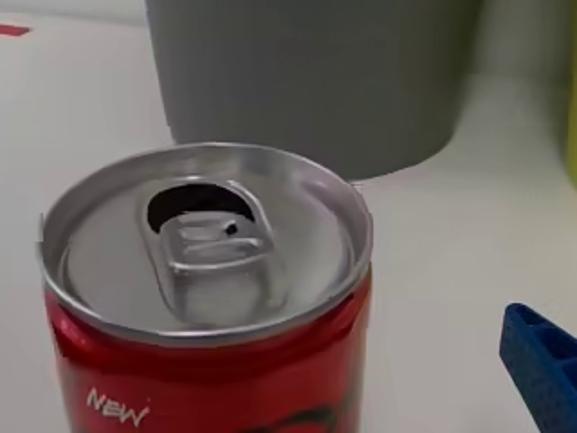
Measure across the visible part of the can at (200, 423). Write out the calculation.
Real size ≈ 4.6 cm
Opposite edges: (69, 423), (357, 423)
Apparent size = 357 - 69 = 288 px
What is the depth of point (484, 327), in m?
0.236
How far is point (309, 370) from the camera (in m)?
0.097
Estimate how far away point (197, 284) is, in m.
0.102
